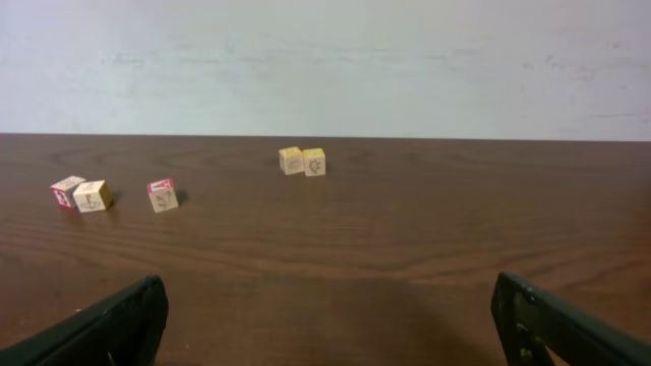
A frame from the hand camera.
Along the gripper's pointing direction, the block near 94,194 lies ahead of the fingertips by 0.289 m.
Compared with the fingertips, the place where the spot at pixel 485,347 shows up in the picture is lower.
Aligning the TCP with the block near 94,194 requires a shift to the left.
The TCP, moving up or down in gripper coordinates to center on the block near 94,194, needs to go 0.112 m down.
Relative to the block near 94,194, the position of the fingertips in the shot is lower.
